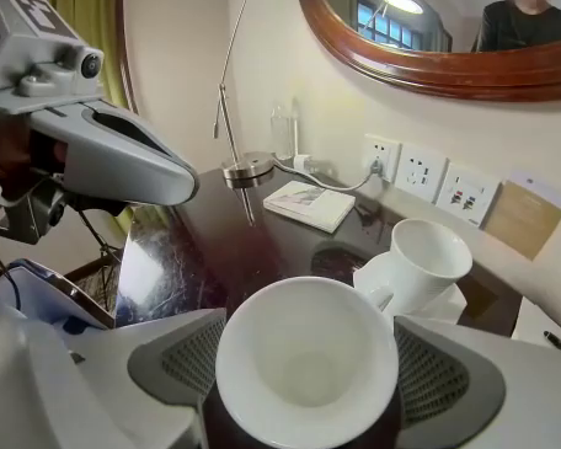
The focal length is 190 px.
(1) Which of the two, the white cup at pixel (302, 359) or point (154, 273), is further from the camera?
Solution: point (154, 273)
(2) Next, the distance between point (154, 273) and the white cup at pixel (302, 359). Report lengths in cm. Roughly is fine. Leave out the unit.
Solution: 31
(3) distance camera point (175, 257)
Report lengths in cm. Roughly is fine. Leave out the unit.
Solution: 33
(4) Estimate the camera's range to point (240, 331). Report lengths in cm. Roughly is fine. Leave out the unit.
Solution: 10
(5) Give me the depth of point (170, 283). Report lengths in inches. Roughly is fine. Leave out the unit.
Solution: 11
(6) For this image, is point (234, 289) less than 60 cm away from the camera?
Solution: yes
